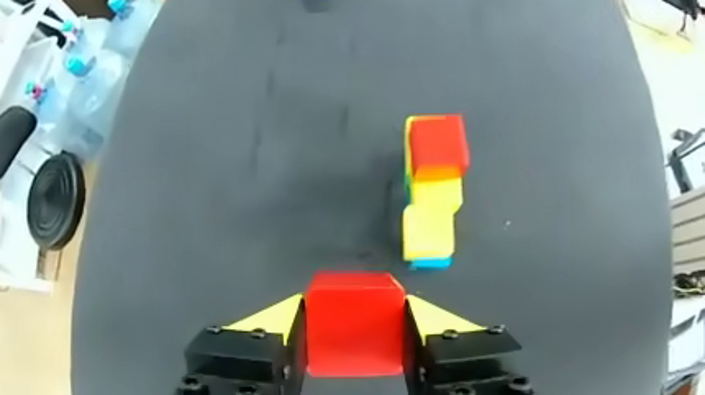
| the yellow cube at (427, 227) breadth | 0.031 meters. |
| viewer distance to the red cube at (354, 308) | 0.095 meters. |
